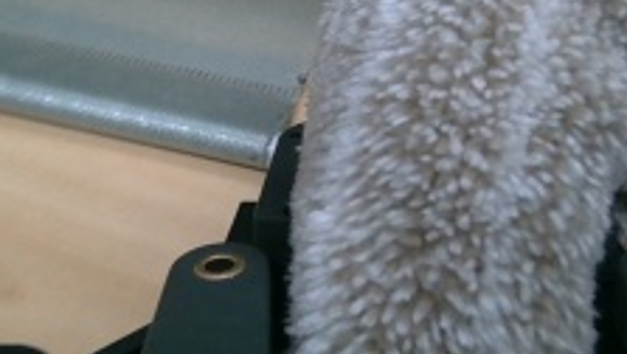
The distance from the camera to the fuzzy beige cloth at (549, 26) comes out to 0.067 m.
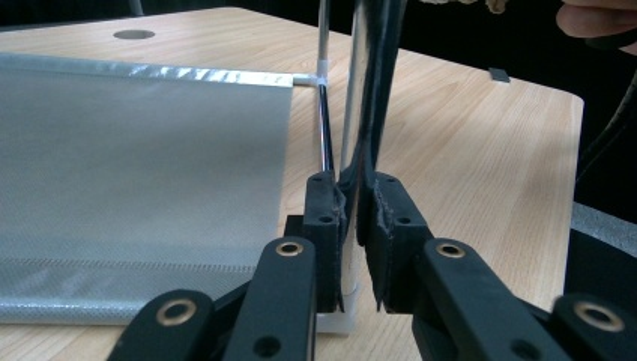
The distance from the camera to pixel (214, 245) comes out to 0.162 m.
